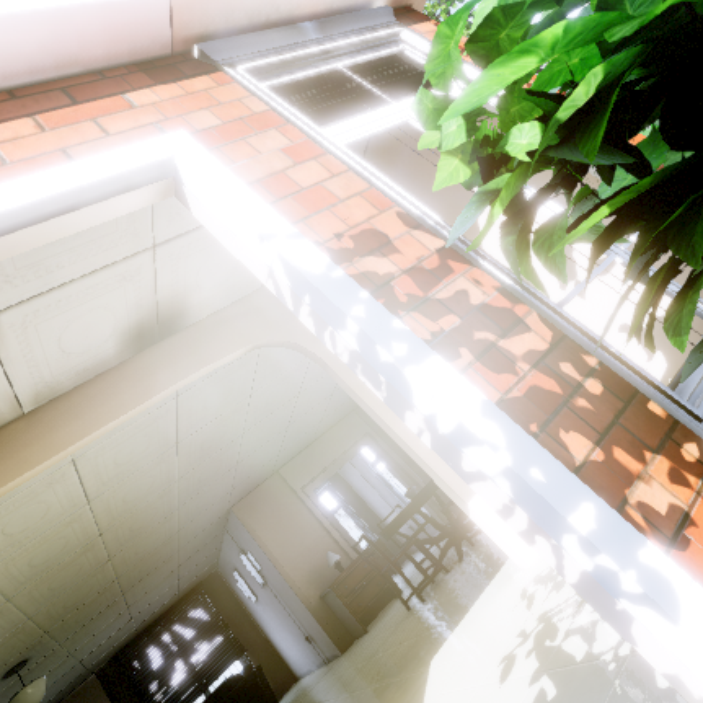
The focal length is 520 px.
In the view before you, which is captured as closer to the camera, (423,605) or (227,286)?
(227,286)

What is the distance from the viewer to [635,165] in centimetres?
132

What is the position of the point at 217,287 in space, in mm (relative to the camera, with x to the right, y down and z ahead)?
(-1025, -495, 3847)

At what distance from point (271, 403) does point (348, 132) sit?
496 centimetres

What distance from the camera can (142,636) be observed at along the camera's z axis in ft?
36.3

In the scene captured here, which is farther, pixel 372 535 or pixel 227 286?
pixel 372 535

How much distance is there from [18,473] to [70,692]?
987cm

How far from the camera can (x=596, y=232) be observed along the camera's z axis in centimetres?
169

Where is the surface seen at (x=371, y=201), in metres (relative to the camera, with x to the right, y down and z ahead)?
(0.07, -0.58, 1.95)

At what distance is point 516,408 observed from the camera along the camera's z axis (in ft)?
5.10

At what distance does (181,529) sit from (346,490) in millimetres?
6771

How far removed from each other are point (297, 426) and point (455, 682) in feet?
19.2

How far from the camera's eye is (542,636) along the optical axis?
248cm

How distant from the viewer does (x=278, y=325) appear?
4.16 m

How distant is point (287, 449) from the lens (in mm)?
9201

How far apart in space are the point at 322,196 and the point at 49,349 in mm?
2087

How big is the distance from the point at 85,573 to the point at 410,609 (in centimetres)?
384

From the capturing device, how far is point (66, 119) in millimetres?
1806

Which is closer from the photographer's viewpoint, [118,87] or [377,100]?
[118,87]

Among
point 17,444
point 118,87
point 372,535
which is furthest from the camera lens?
point 372,535

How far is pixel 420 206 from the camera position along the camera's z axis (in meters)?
1.97

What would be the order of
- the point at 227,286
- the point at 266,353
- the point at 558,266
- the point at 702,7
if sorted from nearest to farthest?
the point at 558,266, the point at 702,7, the point at 227,286, the point at 266,353

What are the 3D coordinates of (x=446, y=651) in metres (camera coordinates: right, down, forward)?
(0.57, 1.88, 3.61)
